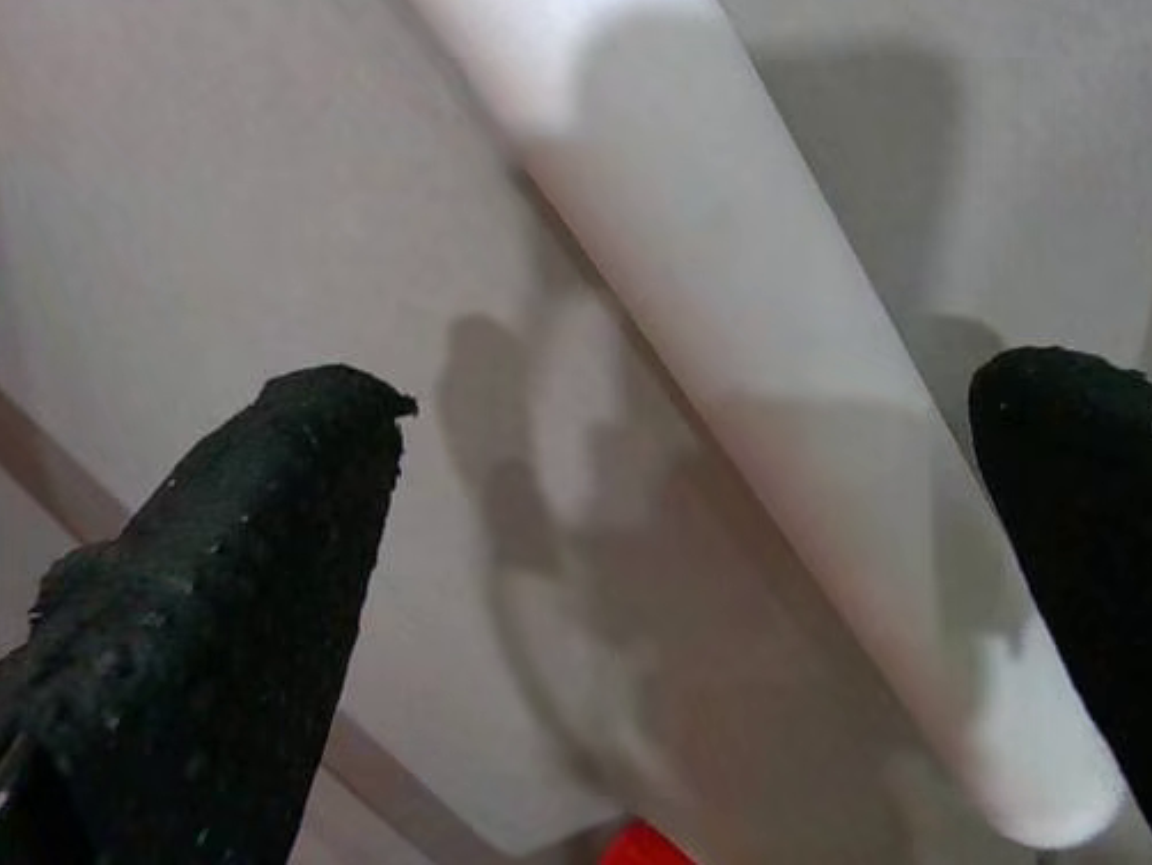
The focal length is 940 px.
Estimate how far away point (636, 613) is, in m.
0.208
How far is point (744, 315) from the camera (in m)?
0.119
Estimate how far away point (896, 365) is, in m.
0.125
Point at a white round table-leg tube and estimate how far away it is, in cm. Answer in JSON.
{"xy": [659, 198], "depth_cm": 11.4}
